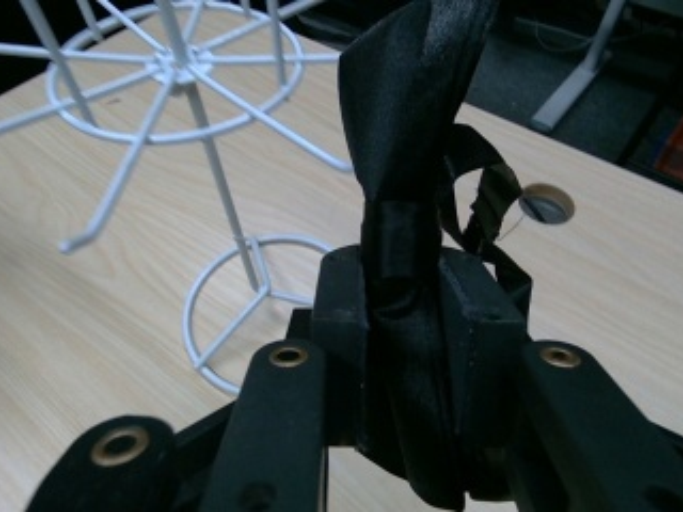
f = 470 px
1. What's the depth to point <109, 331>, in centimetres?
about 34.9 cm
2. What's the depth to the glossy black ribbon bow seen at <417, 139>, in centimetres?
about 8.8 cm
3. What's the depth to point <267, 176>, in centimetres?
about 43.3 cm
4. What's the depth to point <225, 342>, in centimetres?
about 34.0 cm
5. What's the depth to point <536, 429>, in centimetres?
about 6.4 cm
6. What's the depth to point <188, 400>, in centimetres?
about 31.8 cm
